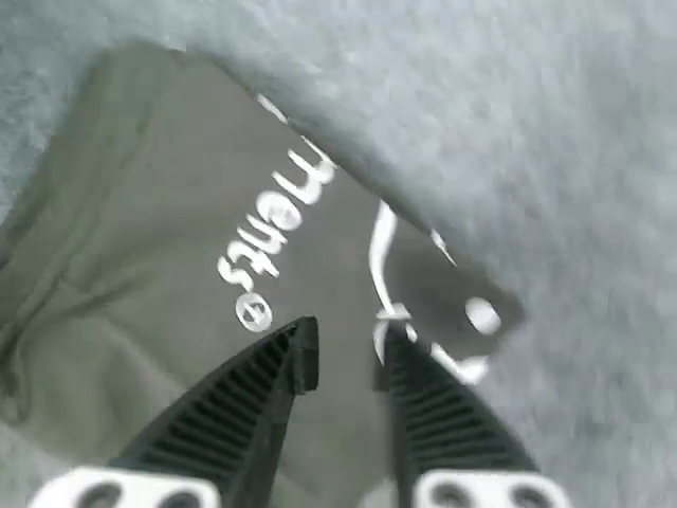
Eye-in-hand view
(1) How far away does the point at (550,436) sit from the point where this was shot? Use a full sentence.
Solution: As far as I can tell, the point at (550,436) is 21.7 cm from the camera.
(2) dist the point at (537,271) to the point at (368,140)? Use a full sentence.
Solution: Going straight from the point at (537,271) to the point at (368,140) covers 9.2 cm.
(3) Please tell me the depth of the point at (368,140) as seen from the camera. Use a full sentence.
Solution: In camera coordinates, the point at (368,140) has a depth of 19.2 cm.
(4) What depth would a depth sensor at the camera report for the point at (510,272)? Use a full sentence.
Solution: Measured from the camera, the point at (510,272) is 20.5 cm away.
(5) Measure how far the point at (410,272) and the point at (586,249) are from each other. Use a full sentence.
Solution: Between the point at (410,272) and the point at (586,249), the distance is 7.8 cm.
(6) From the viewpoint of this shot, is the point at (508,258) under 9.2 cm away?
Solution: No.
